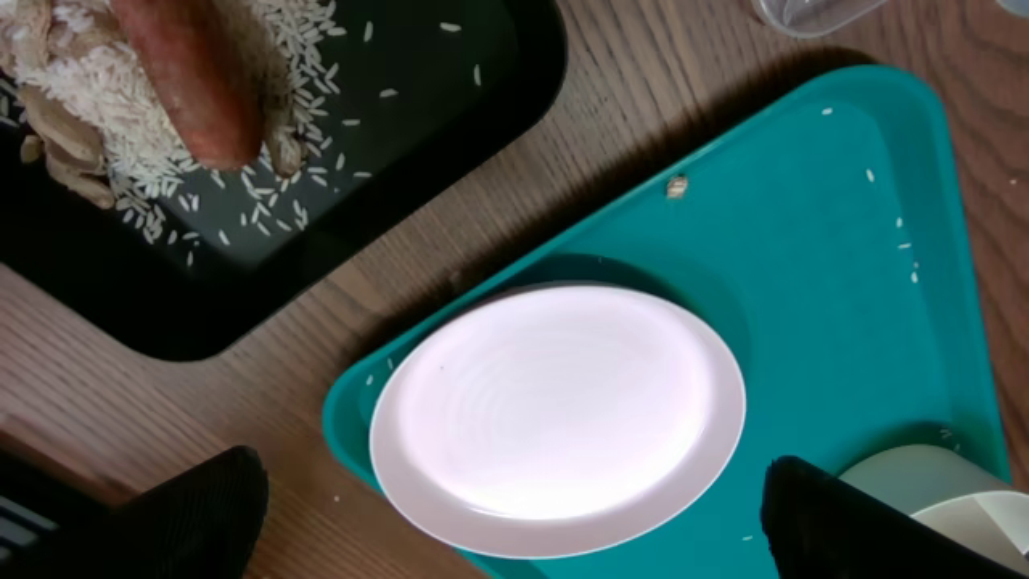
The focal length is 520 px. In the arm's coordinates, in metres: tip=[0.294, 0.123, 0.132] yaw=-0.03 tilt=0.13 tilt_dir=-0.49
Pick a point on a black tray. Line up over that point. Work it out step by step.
Black tray: at (177, 311)
Where the gripper would land: (474, 205)
Error right in the image ~ -0.119 m
Error up in the image ~ -0.033 m
Image right, in the arm's axes = (cos(yaw), sin(yaw)) = (cos(-0.03), sin(-0.03)) = (1.000, -0.030)
Image up, in the arm's axes = (-sin(yaw), cos(yaw)) = (0.030, 1.000)
Move = error right * image right + error up * image up = -0.119 * (1.000, -0.030) + (-0.033) * (0.030, 1.000) = (-0.120, -0.029) m
Goal = tip + move = (0.294, 0.123) + (-0.120, -0.029) = (0.174, 0.094) m
Distance to move = sqrt((-0.120)**2 + (-0.029)**2) = 0.123 m
Lined up to begin with (within 0.02 m)? 0.123 >= 0.02, so no
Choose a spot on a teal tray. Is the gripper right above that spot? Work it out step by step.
Teal tray: at (777, 251)
Where the gripper would land: (474, 205)
Error right in the image ~ 0.139 m
Error up in the image ~ -0.025 m
Image right, in the arm's axes = (cos(yaw), sin(yaw)) = (cos(-0.03), sin(-0.03)) = (1.000, -0.030)
Image up, in the arm's axes = (-sin(yaw), cos(yaw)) = (0.030, 1.000)
Move = error right * image right + error up * image up = 0.139 * (1.000, -0.030) + (-0.025) * (0.030, 1.000) = (0.138, -0.029) m
Goal = tip + move = (0.294, 0.123) + (0.138, -0.029) = (0.432, 0.094) m
Distance to move = sqrt(0.138**2 + (-0.029)**2) = 0.141 m
Lined up (within 0.02 m)? 0.141 >= 0.02, so no
